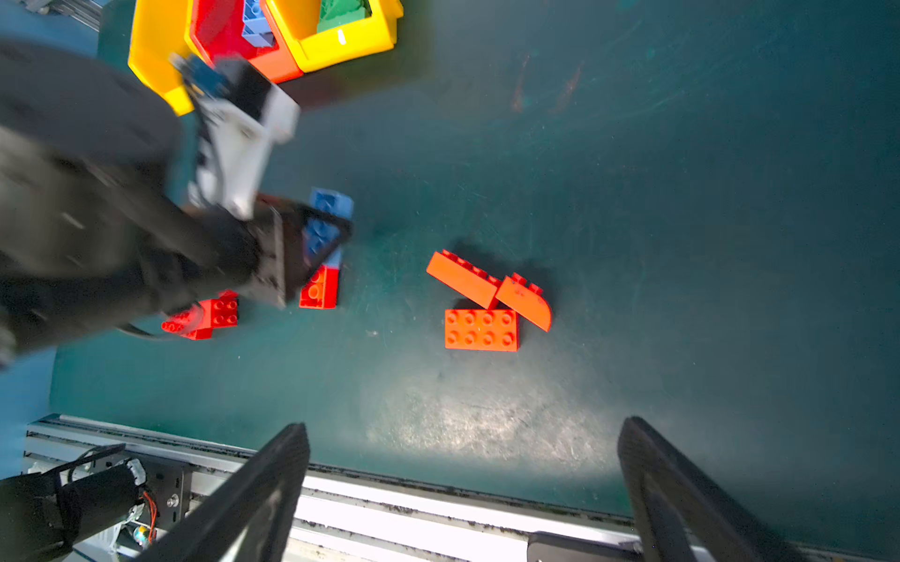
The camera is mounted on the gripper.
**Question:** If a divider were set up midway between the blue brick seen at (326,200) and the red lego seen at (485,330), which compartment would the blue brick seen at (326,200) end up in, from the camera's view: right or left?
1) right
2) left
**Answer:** 2)

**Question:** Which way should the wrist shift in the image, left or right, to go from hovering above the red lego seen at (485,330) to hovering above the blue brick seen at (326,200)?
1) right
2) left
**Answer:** 2)

